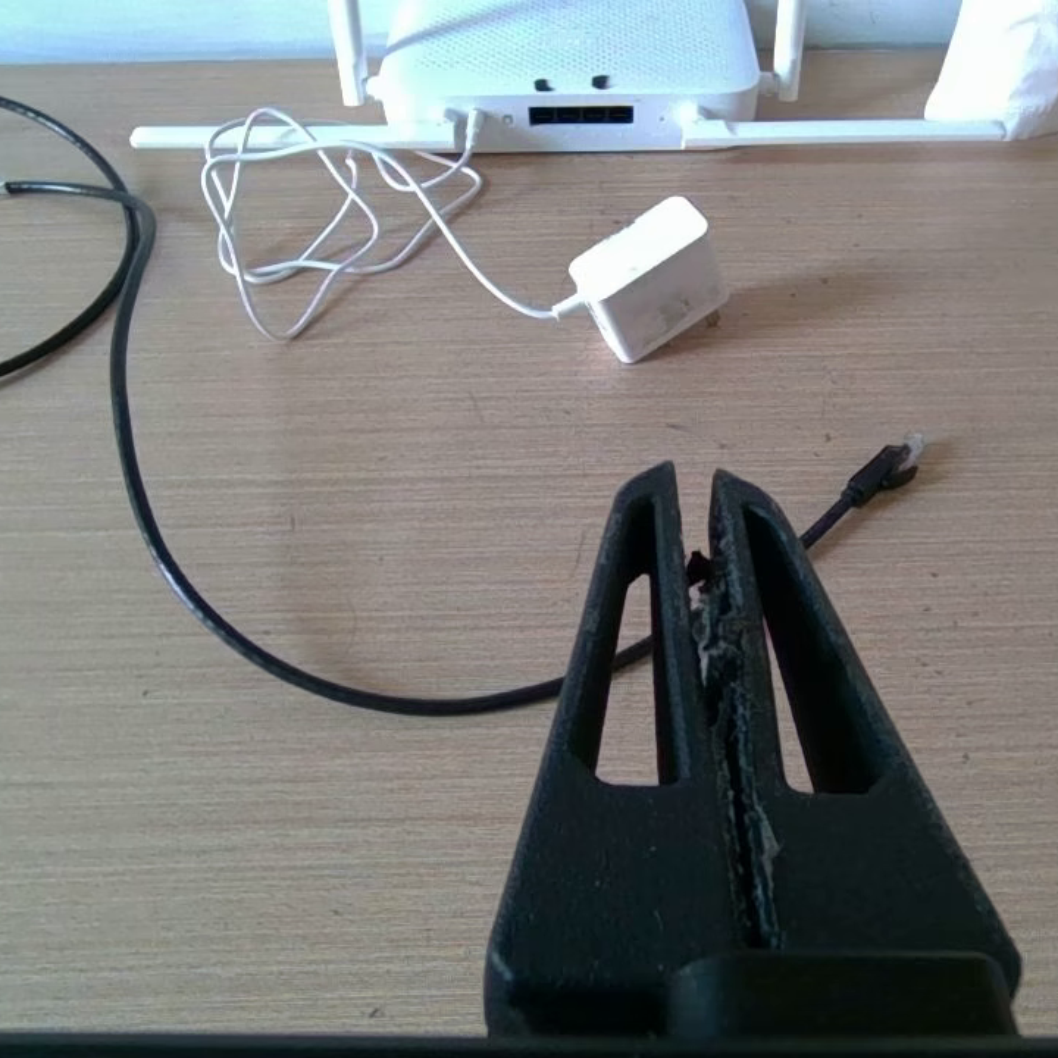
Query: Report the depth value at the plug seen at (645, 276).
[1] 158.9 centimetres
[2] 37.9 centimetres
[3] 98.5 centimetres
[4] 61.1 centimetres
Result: 2
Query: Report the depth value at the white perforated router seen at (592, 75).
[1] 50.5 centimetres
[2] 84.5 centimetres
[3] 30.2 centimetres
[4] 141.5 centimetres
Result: 1
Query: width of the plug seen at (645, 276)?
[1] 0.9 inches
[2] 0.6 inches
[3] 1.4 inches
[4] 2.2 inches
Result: 4
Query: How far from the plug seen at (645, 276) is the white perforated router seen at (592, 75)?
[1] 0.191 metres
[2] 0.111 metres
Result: 1
